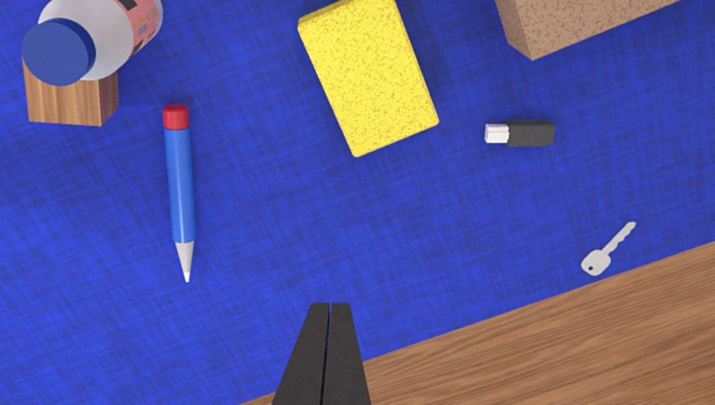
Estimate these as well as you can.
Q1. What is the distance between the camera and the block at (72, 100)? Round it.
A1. It's about 16 inches away.

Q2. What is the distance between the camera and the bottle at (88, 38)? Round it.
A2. It's about 12 inches away.

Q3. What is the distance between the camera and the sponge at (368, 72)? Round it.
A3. It's about 17 inches away.

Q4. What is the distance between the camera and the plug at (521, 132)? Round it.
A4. It's about 19 inches away.

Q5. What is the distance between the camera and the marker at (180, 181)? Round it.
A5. It's about 18 inches away.

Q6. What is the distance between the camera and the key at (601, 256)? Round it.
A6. It's about 21 inches away.

